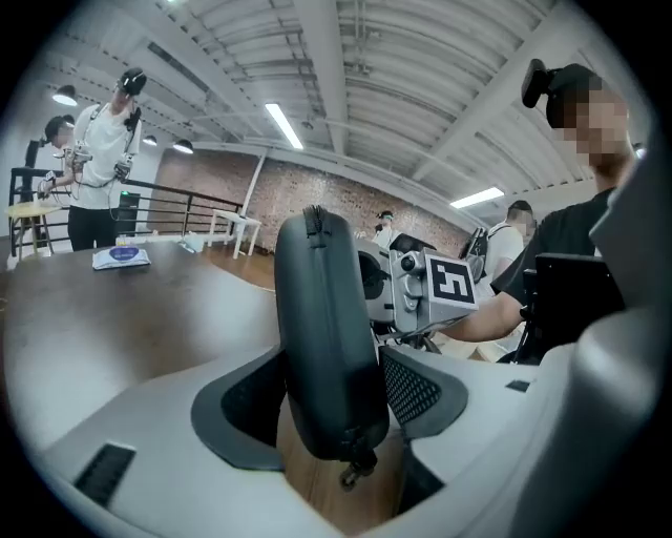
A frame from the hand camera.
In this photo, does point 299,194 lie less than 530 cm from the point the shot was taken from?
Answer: Yes
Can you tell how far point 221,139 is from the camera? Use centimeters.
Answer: 335.1 cm
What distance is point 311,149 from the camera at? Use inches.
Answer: 115.3 in
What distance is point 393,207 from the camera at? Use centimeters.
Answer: 351.1 cm
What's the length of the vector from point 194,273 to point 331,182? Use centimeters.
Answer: 371.7 cm
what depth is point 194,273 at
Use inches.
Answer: 20.7 in
